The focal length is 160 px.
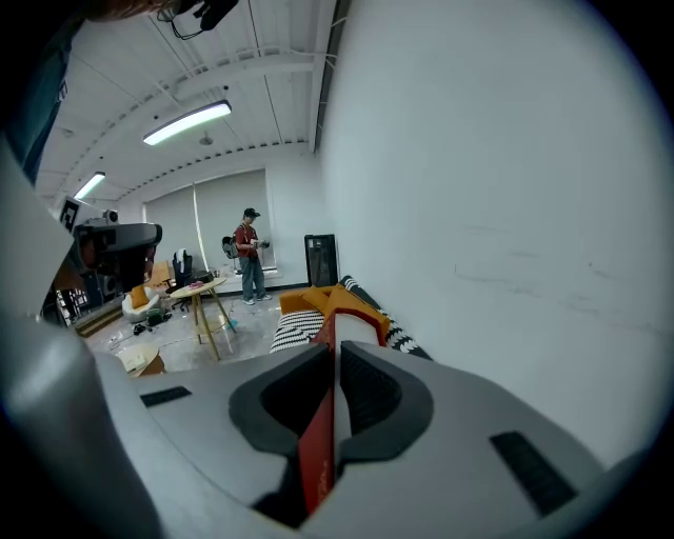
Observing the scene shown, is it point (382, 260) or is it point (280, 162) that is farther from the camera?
point (280, 162)

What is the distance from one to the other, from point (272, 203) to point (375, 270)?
2.50 meters

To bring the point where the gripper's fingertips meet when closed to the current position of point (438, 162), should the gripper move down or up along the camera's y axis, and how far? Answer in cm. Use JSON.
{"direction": "up", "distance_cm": 30.7}

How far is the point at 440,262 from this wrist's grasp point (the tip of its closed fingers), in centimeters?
37.6

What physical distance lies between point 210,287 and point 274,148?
2.54 metres

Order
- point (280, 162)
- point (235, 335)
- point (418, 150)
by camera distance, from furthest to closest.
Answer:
point (280, 162) > point (235, 335) > point (418, 150)

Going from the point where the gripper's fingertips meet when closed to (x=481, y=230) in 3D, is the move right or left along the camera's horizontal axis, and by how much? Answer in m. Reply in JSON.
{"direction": "right", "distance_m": 0.275}

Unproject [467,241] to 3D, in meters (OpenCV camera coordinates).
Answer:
(0.264, -0.058, 0.275)

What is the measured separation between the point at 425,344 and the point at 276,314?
2002 millimetres

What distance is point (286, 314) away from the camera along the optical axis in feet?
4.33

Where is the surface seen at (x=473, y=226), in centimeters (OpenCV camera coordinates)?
(26.4, -8.5, 25.3)

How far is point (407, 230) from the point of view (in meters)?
0.50

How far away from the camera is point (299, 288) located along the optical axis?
118.31 inches

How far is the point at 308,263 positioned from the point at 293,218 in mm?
1159

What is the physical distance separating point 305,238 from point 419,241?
1.63 metres

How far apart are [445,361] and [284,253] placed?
9.315ft

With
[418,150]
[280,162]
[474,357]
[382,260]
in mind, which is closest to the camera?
[474,357]

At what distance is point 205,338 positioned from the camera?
4.644ft

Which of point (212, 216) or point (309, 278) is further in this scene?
point (212, 216)

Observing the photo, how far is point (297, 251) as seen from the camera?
111.37 inches

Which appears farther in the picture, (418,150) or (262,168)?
(262,168)

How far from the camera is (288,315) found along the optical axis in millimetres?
1284

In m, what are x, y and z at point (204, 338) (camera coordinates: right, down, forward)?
(-1.554, 0.794, 1.417)

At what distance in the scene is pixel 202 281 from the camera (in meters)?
1.24

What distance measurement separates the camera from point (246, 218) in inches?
84.34

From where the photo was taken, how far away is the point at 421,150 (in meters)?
0.34

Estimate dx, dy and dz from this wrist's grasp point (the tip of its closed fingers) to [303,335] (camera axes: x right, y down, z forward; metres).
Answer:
(-0.229, 0.378, 0.876)
